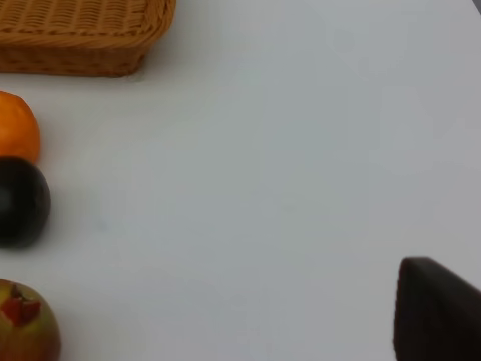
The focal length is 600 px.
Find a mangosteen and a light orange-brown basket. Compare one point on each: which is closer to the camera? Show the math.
Mangosteen: at (7, 202), depth ≈ 39.5 cm
Light orange-brown basket: at (7, 55), depth ≈ 52.1 cm
Compare the depths: 39.5 < 52.1
Closer to the camera: mangosteen
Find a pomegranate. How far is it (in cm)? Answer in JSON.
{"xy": [21, 330], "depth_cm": 32.0}
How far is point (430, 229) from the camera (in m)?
0.434
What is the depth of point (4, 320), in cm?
32.0
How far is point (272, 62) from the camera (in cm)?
55.9
